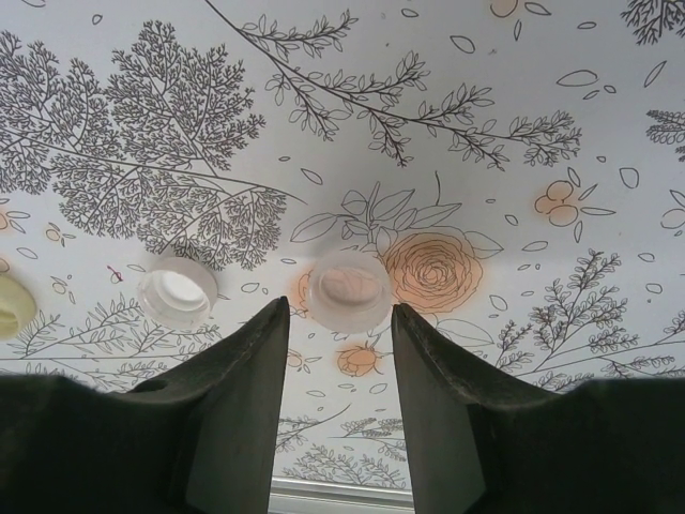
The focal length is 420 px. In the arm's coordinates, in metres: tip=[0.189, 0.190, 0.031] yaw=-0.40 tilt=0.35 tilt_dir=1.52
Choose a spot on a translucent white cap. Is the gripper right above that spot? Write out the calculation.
Translucent white cap: pixel (350, 290)
Spot straight below the gripper: (347, 274)
Error right in the picture: about 0.001 m
Error up in the picture: about -0.008 m
Picture right, in the arm's axes = (cos(yaw), sin(yaw)) = (cos(-0.40), sin(-0.40)) = (0.921, -0.389)
Picture up, in the arm's axes = (-sin(yaw), cos(yaw)) = (0.389, 0.921)
Move = error right * picture right + error up * picture up = 0.001 * (0.921, -0.389) + (-0.008) * (0.389, 0.921) = (-0.002, -0.008) m
Goal = tip + move = (0.189, 0.190) + (-0.002, -0.008) = (0.187, 0.182) m
Distance to move = sqrt((-0.002)^2 + (-0.008)^2) = 0.008 m
Lined up (within 0.02 m)? 0.008 < 0.02, so yes
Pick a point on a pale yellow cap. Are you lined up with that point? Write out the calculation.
Pale yellow cap: pixel (12, 305)
Spot straight below the gripper: (347, 274)
Error right in the picture: about -0.153 m
Error up in the picture: about -0.025 m
Picture right, in the arm's axes = (cos(yaw), sin(yaw)) = (cos(-0.40), sin(-0.40)) = (0.921, -0.389)
Picture up, in the arm's axes = (-sin(yaw), cos(yaw)) = (0.389, 0.921)
Move = error right * picture right + error up * picture up = -0.153 * (0.921, -0.389) + (-0.025) * (0.389, 0.921) = (-0.151, 0.036) m
Goal = tip + move = (0.189, 0.190) + (-0.151, 0.036) = (0.038, 0.226) m
Distance to move = sqrt((-0.151)^2 + 0.036^2) = 0.155 m
Lined up (within 0.02 m)? 0.155 >= 0.02, so no
